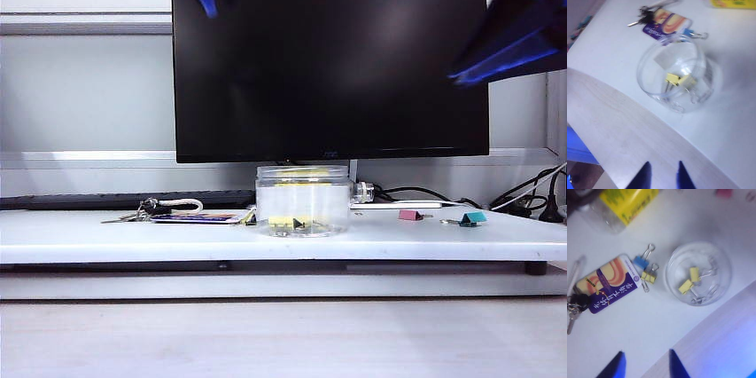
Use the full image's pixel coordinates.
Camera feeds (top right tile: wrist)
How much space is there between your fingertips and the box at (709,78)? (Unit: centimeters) 20.2 centimeters.
